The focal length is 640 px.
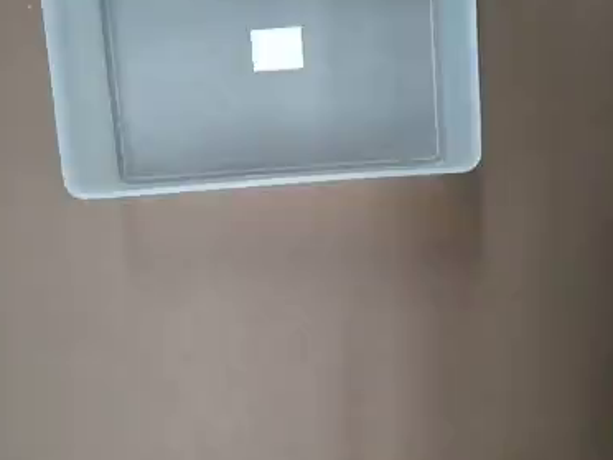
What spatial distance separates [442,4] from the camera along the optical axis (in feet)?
1.91

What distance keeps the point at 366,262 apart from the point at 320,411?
0.496 feet

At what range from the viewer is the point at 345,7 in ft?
1.94

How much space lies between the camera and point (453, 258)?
0.60 m

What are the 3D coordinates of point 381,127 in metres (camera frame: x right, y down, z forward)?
(0.069, -0.093, 0.596)

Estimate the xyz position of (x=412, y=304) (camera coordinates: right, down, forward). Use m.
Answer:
(0.101, 0.071, 0.600)

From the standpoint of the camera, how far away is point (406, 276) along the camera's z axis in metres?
0.60

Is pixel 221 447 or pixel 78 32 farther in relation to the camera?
pixel 221 447

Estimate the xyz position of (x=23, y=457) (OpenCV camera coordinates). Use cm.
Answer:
(-27.8, 22.4, 62.1)

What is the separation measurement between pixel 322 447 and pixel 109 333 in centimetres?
23.2

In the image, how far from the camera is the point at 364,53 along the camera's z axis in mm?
593

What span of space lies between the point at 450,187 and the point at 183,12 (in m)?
0.29

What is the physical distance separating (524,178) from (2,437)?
22.05 inches

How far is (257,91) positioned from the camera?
23.57 inches

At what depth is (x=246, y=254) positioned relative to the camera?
23.77 inches

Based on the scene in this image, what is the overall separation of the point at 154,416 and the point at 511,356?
35.1 cm

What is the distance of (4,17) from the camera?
0.60m

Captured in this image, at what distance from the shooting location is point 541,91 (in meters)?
0.59

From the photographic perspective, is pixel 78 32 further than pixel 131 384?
No

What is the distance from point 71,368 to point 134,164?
20.4 centimetres
